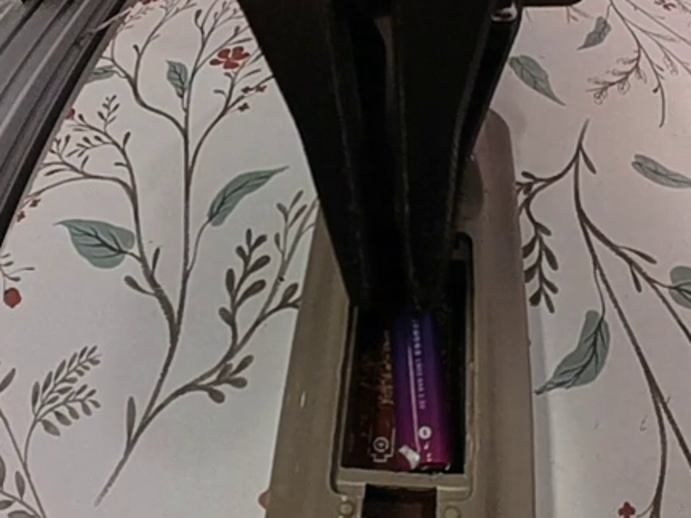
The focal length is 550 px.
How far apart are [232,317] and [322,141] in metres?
0.062

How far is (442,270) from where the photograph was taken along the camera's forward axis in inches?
3.67

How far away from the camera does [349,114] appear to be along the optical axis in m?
0.085

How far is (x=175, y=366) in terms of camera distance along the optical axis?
0.126 meters

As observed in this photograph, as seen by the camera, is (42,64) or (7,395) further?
(42,64)

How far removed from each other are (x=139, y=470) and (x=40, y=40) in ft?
0.780

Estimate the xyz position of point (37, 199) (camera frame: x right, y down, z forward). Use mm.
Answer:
(-107, -21, 168)

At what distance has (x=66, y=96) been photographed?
205 mm

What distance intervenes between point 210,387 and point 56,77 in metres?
0.178

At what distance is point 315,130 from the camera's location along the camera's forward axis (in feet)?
0.283

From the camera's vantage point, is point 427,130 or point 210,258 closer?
point 427,130

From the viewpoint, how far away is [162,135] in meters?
0.179

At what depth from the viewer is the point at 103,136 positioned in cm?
18.3

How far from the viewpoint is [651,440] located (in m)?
0.103

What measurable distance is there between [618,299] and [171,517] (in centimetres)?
11.8

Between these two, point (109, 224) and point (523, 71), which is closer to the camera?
point (109, 224)

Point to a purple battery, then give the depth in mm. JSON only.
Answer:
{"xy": [421, 387], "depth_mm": 95}

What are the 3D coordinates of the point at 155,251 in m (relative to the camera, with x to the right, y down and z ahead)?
(-0.054, -0.002, 0.148)
